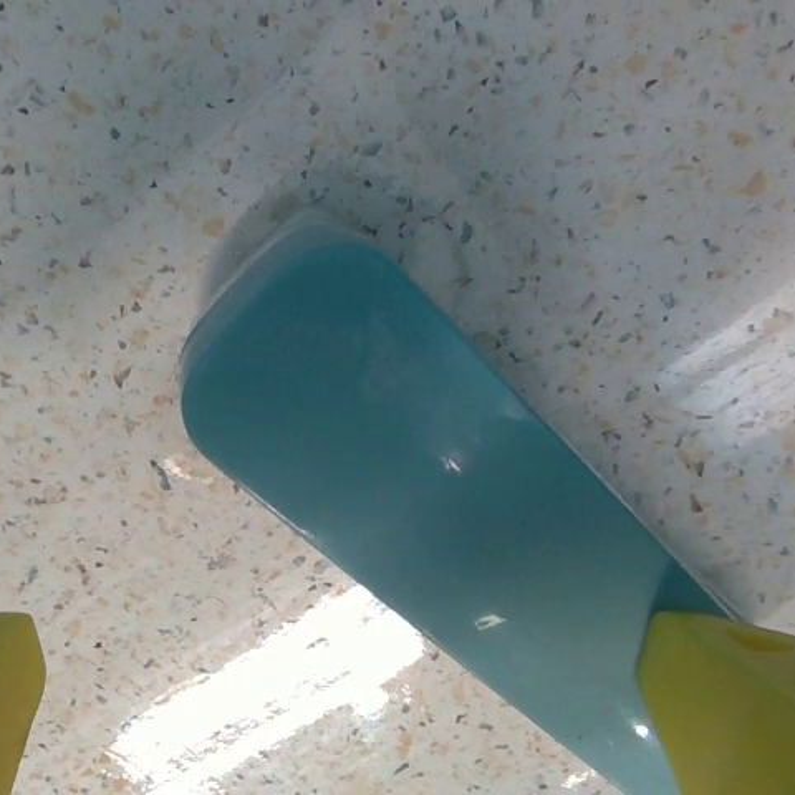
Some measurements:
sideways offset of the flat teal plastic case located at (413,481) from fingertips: right by 1.0 cm
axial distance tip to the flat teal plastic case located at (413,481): 1.1 cm
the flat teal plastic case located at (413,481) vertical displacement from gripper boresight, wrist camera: up by 2.1 cm
